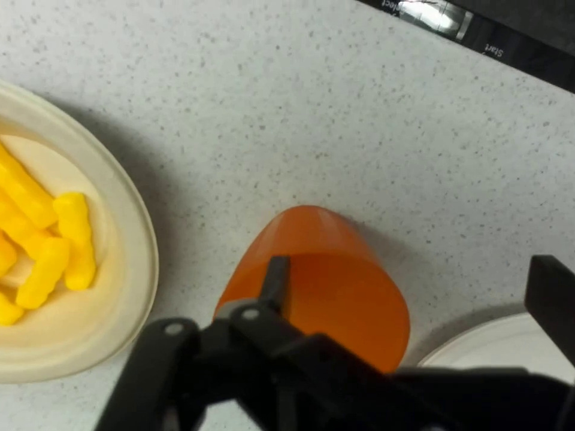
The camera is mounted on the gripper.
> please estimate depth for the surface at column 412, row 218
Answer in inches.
9.7 in
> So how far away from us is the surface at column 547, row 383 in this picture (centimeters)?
8.9 cm
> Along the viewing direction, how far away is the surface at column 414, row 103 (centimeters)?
21.9 cm
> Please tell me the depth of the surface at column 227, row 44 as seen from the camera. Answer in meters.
0.209 m
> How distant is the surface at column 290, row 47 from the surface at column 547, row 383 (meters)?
0.175 m
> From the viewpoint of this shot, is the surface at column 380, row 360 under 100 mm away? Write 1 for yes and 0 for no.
0
